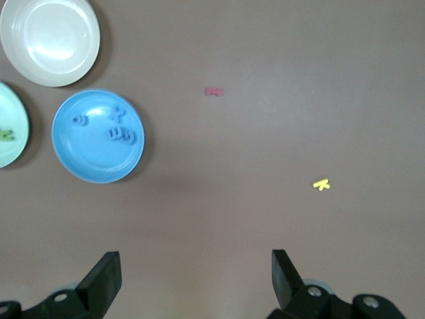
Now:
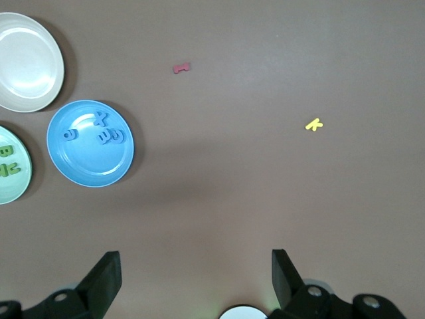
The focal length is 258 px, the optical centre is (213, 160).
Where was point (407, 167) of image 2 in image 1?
[394, 249]
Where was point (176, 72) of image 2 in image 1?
[207, 93]
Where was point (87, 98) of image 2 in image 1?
[110, 90]
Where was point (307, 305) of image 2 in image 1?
on the gripper
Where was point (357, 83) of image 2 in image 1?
[372, 158]
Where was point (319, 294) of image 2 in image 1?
on the gripper
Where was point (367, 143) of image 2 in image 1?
[365, 215]
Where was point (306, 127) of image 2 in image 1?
[313, 185]
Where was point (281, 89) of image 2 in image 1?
[301, 142]
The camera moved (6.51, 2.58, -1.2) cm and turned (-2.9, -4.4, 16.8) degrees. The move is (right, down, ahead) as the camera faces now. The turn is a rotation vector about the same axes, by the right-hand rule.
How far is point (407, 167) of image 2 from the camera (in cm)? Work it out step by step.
Same point in image 1: (394, 249)
Lens distortion: small
Corrected for the turn = (394, 249) rotated by (2.9, 4.4, -16.8) degrees = (440, 178)
Parallax in x = 440 − 407 = 33 px
Pixels from centre = 440 − 213 = 227 px
Depth = (focal length × move right − pixels from centre × move ahead) ÷ parallax = (258 × 6.51 − 227 × (-1.2)) ÷ 33 = (1679.58 − (-272.4)) ÷ 33 = 1951.98 ÷ 33 = 59.2 cm
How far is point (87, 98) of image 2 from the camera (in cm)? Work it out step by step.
Same point in image 1: (110, 90)
Lens distortion: small
Corrected for the turn = (110, 90) rotated by (2.9, 4.4, -16.8) degrees = (114, 108)
Parallax in x = 114 − 87 = 27 px
Pixels from centre = 114 − 213 = -99 px
Depth = (focal length × move right − pixels from centre × move ahead) ÷ parallax = (258 × 6.51 − (-99) × (-1.2)) ÷ 27 = (1679.58 − 118.8) ÷ 27 = 1560.78 ÷ 27 = 57.8 cm
